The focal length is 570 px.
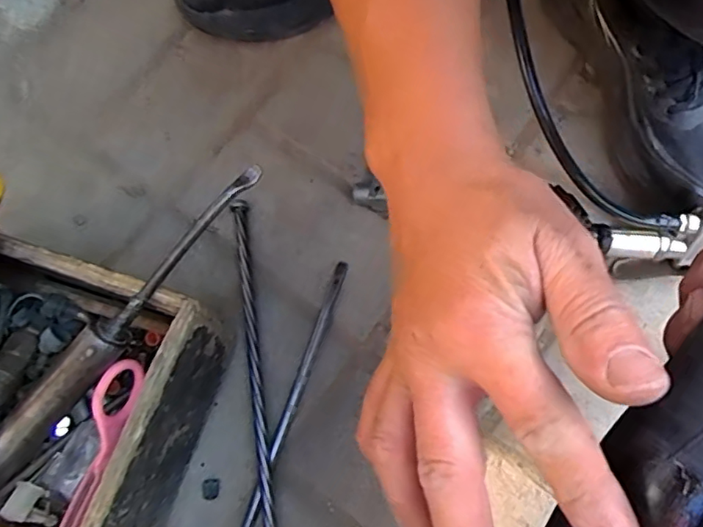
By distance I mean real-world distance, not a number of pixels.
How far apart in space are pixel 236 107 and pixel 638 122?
0.316 m

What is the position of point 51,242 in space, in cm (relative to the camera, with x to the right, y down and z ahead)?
(-23.0, -1.6, 44.4)

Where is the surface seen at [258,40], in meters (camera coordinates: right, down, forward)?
(-0.080, -0.192, 0.490)

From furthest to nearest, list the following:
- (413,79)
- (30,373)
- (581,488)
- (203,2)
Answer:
(203,2), (30,373), (413,79), (581,488)

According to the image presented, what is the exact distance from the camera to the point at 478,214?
19.2cm

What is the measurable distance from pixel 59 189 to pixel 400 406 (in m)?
0.377

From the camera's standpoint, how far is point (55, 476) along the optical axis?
368 mm

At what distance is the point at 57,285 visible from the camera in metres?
0.391

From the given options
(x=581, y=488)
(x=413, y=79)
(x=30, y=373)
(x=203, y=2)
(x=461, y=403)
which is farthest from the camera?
(x=203, y=2)

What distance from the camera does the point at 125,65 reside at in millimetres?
496

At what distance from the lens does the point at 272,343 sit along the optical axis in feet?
1.366

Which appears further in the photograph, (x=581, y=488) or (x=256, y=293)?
(x=256, y=293)

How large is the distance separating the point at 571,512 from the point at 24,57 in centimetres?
54.6

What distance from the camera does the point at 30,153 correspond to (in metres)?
0.472

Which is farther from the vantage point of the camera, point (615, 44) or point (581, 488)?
point (615, 44)

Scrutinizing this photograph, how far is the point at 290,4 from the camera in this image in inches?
18.44

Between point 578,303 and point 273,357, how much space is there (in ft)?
0.916

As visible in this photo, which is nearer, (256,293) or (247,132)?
(256,293)

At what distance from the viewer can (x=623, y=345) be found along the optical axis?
159mm

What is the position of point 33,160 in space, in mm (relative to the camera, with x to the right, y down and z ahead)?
(-257, -84, 470)

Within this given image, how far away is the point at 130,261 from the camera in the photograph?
442mm

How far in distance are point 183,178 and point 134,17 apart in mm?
167

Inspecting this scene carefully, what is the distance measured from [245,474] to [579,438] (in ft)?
0.935
